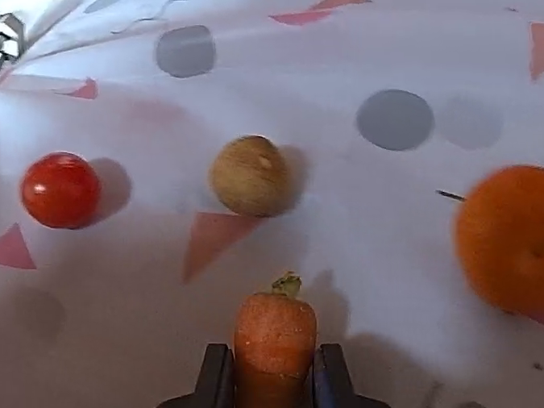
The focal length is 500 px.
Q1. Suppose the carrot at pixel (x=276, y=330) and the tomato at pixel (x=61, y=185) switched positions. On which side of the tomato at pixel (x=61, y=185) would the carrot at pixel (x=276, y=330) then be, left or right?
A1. left

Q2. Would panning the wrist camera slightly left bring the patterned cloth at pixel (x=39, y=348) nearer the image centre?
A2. yes

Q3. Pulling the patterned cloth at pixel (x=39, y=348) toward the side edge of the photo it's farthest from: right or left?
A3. right

